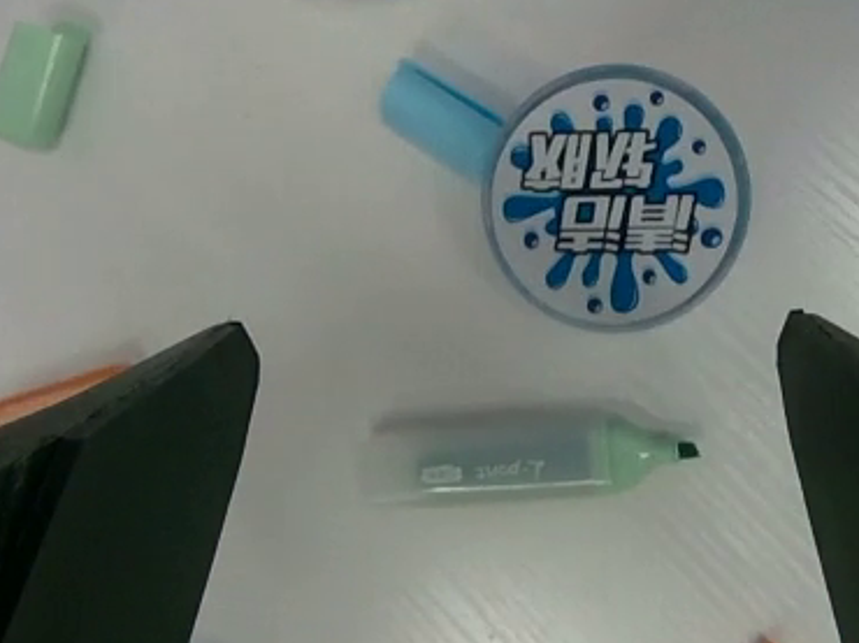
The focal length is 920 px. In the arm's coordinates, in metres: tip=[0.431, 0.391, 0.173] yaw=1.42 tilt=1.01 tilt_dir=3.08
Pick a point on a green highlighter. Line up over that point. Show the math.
Green highlighter: pixel (40, 70)
Going straight down, the gripper lands at: (569, 335)
Offset right in the image ≈ -0.187 m
Offset up in the image ≈ 0.090 m
Image right, in the arm's axes = (cos(yaw), sin(yaw)) = (cos(1.42), sin(1.42)) = (0.150, 0.989)
Image up, in the arm's axes = (-sin(yaw), cos(yaw)) = (-0.989, 0.150)
Move = offset right × image right + offset up × image up = -0.187 × (0.150, 0.989) + 0.090 × (-0.989, 0.150) = (-0.117, -0.171) m
Goal = tip + move = (0.431, 0.391) + (-0.117, -0.171) = (0.314, 0.220) m
Distance to move = √((-0.117)² + (-0.171)²) = 0.207 m
Already lined up (within 0.02 m)? 0.207 ≥ 0.02, so no
